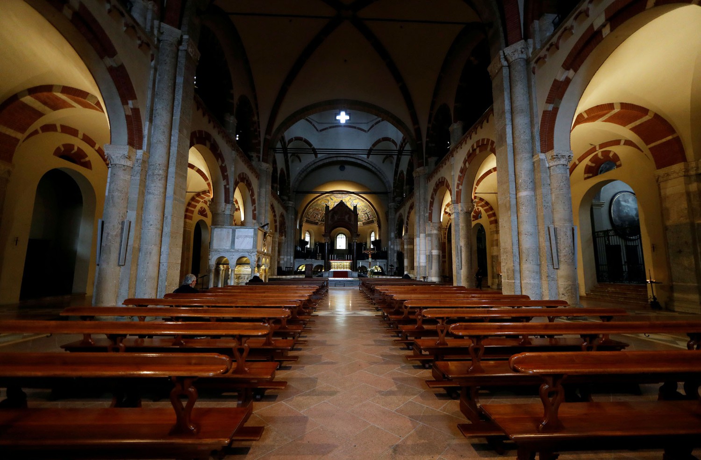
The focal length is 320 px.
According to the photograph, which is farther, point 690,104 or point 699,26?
point 690,104

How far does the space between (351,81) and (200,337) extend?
13.6 meters

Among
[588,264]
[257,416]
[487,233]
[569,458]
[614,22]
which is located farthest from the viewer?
[487,233]

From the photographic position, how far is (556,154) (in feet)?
21.2

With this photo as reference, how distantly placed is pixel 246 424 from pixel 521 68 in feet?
27.5

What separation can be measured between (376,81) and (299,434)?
583 inches

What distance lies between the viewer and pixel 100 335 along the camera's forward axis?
4203 millimetres

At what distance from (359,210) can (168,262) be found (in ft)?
81.9

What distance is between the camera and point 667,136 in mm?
8062

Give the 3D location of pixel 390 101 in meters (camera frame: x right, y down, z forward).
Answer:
(1.91, -6.08, 15.14)

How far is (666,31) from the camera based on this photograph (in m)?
5.64

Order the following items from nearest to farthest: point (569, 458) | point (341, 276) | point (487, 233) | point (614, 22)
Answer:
point (569, 458)
point (614, 22)
point (487, 233)
point (341, 276)

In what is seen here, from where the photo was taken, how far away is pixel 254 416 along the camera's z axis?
240 centimetres

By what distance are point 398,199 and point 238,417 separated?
23730mm

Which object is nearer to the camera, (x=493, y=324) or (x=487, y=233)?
(x=493, y=324)

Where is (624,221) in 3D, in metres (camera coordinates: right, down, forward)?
(10.69, -0.34, 12.53)

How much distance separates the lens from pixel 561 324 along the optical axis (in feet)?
8.25

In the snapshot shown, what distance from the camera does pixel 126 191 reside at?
19.8ft

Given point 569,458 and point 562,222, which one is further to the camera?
point 562,222

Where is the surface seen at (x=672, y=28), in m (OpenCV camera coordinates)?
(5.60, -3.51, 5.58)

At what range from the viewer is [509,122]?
24.0ft

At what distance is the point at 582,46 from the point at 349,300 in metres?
8.35

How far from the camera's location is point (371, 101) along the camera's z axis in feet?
50.7
